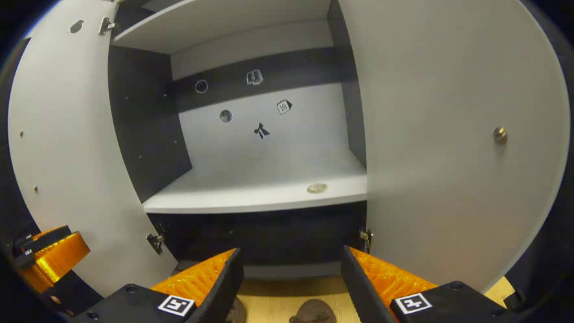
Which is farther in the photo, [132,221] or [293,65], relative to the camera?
[293,65]

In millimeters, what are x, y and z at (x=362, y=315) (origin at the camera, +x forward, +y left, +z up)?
(76, -40, -94)

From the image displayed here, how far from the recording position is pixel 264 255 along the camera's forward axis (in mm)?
434

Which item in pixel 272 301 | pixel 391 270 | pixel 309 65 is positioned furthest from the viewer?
pixel 309 65

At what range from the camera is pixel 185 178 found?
540 millimetres

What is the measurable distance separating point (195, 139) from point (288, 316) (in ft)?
2.04

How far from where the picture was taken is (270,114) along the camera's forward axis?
1.841 feet

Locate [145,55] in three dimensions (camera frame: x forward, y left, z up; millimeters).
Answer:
(402, 396, 336)

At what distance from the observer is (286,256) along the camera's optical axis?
1.385ft

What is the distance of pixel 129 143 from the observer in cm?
36.9

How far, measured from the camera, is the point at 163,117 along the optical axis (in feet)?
1.67

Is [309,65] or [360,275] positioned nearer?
[360,275]

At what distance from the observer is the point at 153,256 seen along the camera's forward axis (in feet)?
1.17

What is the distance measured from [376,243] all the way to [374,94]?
24.8 centimetres

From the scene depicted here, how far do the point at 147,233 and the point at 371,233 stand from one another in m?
0.47

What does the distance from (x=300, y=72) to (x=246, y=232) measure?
0.52 m

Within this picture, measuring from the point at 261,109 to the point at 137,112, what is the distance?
0.34 m

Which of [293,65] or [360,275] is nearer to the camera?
[360,275]

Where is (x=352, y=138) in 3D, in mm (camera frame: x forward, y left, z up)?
(503, -166, 68)

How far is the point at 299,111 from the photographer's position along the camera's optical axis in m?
0.55

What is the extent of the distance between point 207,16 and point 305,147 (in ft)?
1.57

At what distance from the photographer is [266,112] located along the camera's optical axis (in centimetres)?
56.0

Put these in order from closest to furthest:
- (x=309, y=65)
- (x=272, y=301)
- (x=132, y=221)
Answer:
(x=132, y=221) → (x=272, y=301) → (x=309, y=65)
